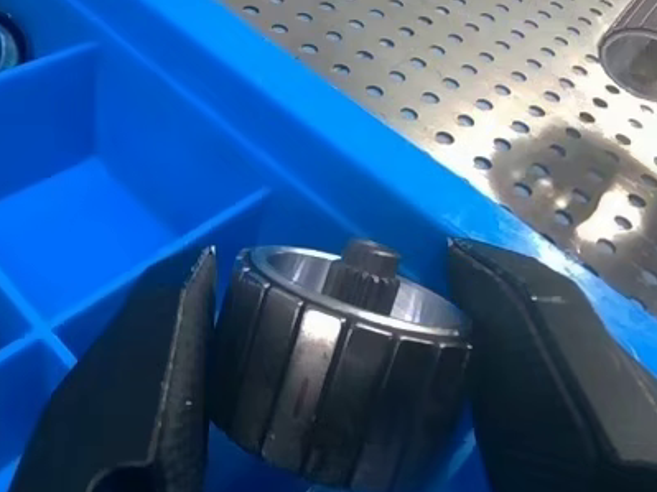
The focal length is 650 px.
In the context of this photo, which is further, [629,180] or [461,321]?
[629,180]

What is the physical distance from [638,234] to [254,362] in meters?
0.177

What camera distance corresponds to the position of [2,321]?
0.100 meters

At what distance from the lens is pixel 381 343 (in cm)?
7.5

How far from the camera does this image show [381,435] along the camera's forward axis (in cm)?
7.8

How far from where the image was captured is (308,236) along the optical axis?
119 millimetres

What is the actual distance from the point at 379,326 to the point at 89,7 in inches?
4.02

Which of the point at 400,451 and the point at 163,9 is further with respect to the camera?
the point at 163,9

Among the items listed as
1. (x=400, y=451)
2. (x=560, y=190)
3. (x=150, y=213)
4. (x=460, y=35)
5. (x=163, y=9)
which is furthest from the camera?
(x=460, y=35)

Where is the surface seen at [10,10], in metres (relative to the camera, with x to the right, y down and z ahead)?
(-0.078, -0.058, 0.147)

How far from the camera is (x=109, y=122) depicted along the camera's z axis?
0.144 m

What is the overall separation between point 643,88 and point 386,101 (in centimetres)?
9.1

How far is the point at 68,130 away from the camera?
0.143 metres

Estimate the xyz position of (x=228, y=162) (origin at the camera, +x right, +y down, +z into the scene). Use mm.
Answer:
(-20, -17, 125)

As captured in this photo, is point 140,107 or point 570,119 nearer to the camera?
point 140,107

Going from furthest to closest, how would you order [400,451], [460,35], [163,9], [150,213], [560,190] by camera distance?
[460,35], [560,190], [150,213], [163,9], [400,451]

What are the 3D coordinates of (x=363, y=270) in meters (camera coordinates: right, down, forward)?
(0.004, 0.003, 0.088)

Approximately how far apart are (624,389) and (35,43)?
0.475ft

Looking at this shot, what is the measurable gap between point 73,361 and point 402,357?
0.049 m

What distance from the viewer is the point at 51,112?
0.135 m

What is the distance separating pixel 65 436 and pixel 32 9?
12.2 cm

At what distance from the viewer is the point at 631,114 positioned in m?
0.264

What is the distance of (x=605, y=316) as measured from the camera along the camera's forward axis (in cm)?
10.2
